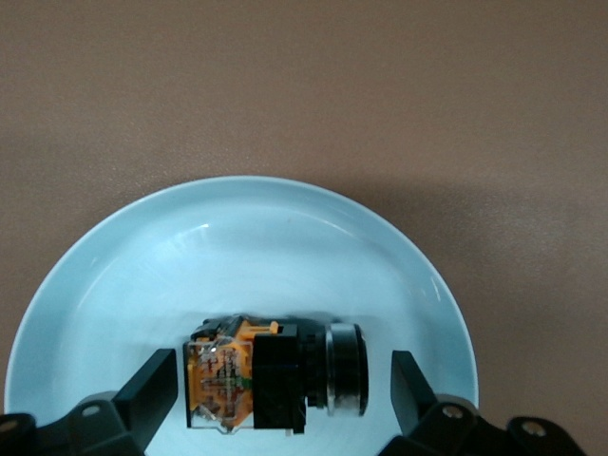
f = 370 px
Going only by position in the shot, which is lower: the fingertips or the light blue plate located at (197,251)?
The fingertips are lower in the shot.
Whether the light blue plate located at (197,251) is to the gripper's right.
no
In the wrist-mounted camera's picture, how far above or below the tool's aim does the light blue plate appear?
In the gripper's frame, the light blue plate sits relative to its pointing line, up or down, at 2.2 in up.
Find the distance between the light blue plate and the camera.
Seen from the camera, the light blue plate lies at a depth of 6.0 in.
